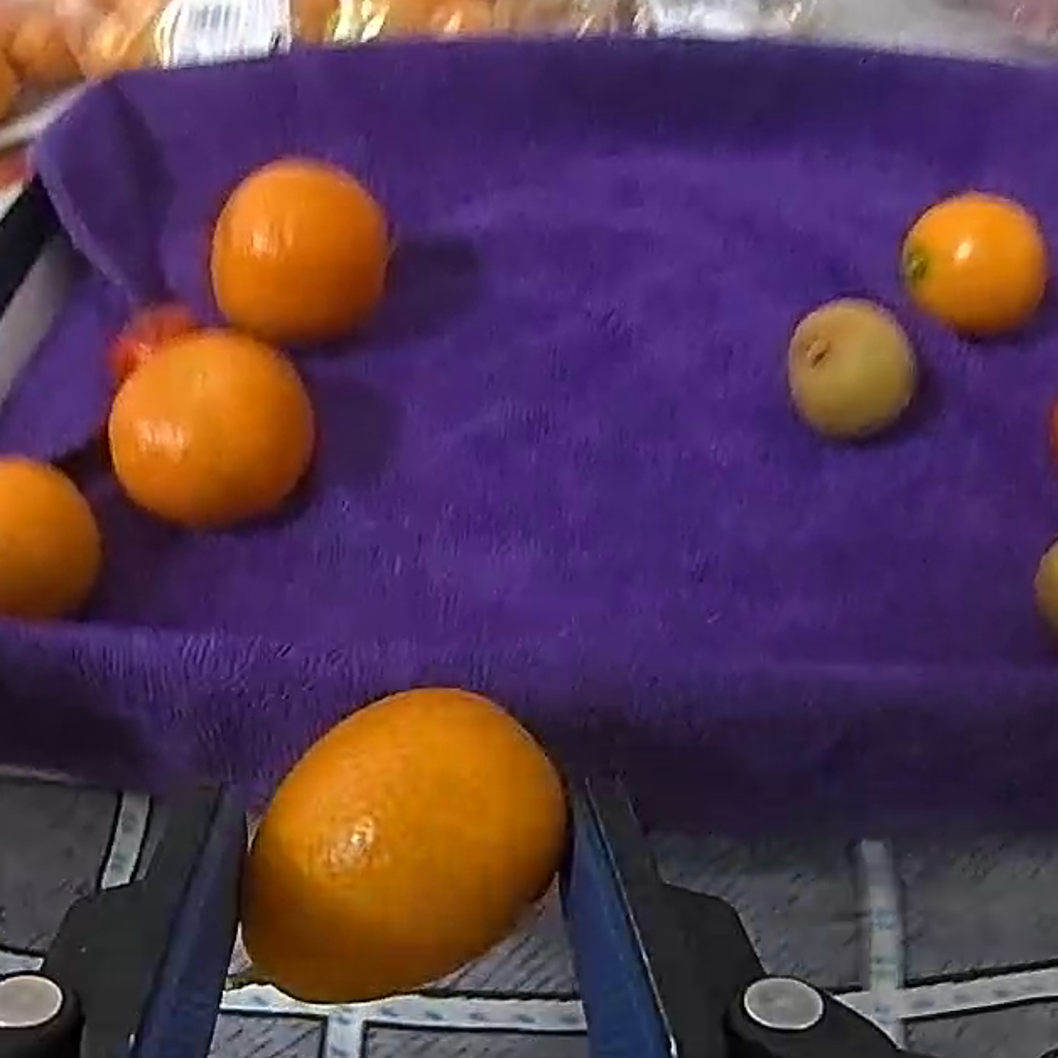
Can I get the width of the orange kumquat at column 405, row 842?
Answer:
The real-world width of the orange kumquat at column 405, row 842 is close to 39 mm.
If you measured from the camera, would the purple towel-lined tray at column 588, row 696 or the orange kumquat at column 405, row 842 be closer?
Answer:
Between the purple towel-lined tray at column 588, row 696 and the orange kumquat at column 405, row 842, the one more in the foreground is the orange kumquat.
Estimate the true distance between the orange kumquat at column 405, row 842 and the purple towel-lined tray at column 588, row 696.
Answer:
From the orange kumquat at column 405, row 842 to the purple towel-lined tray at column 588, row 696 it is 52 mm.
